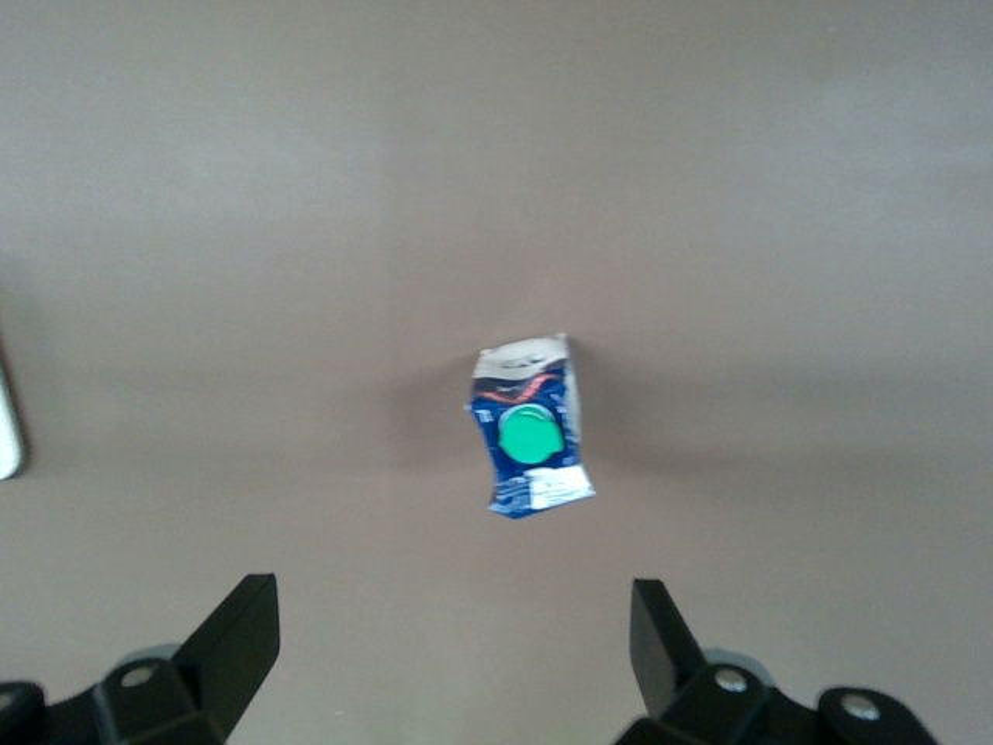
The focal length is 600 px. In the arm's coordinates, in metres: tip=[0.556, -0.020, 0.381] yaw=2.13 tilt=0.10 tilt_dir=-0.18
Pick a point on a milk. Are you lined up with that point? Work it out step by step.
Milk: pixel (531, 427)
Where the gripper would land: (501, 414)
Gap right in the picture: about 0.018 m
Gap up in the picture: about -0.005 m
Picture right, in the arm's axes = (cos(yaw), sin(yaw)) = (cos(2.13), sin(2.13)) = (-0.531, 0.848)
Picture up, in the arm's axes = (-sin(yaw), cos(yaw)) = (-0.848, -0.531)
Move = gap right * picture right + gap up * picture up = 0.018 * (-0.531, 0.848) + (-0.005) * (-0.848, -0.531) = (-0.005, 0.018) m
Goal = tip + move = (0.556, -0.020) + (-0.005, 0.018) = (0.551, -0.002) m
Distance to move = sqrt((-0.005)^2 + 0.018^2) = 0.019 m
Lined up (within 0.02 m)? 0.019 < 0.02, so yes
